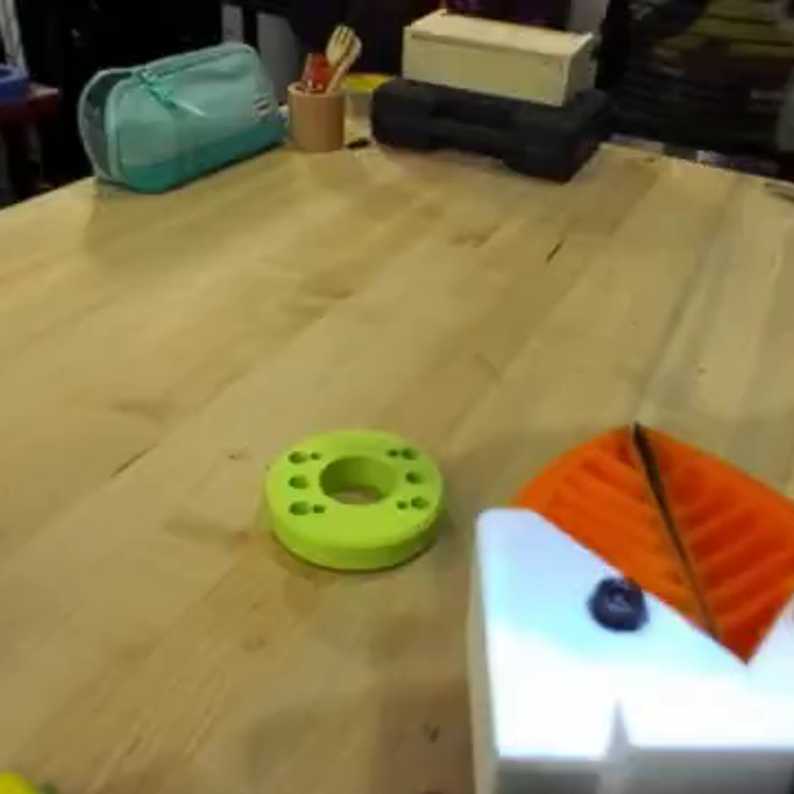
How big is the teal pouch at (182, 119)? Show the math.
Real size: about 19.7 cm
Endpoints: (84, 141), (274, 99)
Apparent size = sqrt((274 - 84)^2 + (141 - 99)^2) = 195 px
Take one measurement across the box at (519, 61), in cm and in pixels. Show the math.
Real size: about 21.3 cm
Endpoints: (405, 44), (593, 73)
Apparent size = sqrt((593 - 405)^2 + (73 - 44)^2) = 190 px
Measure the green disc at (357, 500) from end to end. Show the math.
Real size: about 8.2 cm
Endpoints: (268, 500), (441, 500)
Apparent size = 441 - 268 = 173 px
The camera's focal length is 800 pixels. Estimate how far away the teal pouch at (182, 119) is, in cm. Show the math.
Depth = focal length * real size / apparent size = 800 * 19.7 / 195 = 80.8 cm
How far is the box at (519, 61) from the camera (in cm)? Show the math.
Depth = focal length * real size / apparent size = 800 * 21.3 / 190 = 89.7 cm
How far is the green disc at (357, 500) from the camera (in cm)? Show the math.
Depth = focal length * real size / apparent size = 800 * 8.2 / 173 = 37.9 cm
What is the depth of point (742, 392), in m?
0.532
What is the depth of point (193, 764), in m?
0.294
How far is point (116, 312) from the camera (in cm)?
55.1
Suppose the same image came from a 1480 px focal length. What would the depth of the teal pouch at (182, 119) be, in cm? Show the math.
Depth = focal length * real size / apparent size = 1480 * 19.7 / 195 = 149.5 cm
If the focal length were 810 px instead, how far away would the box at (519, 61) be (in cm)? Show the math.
Depth = focal length * real size / apparent size = 810 * 21.3 / 190 = 90.8 cm
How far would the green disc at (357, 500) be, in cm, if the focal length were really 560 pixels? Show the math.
Depth = focal length * real size / apparent size = 560 * 8.2 / 173 = 26.5 cm
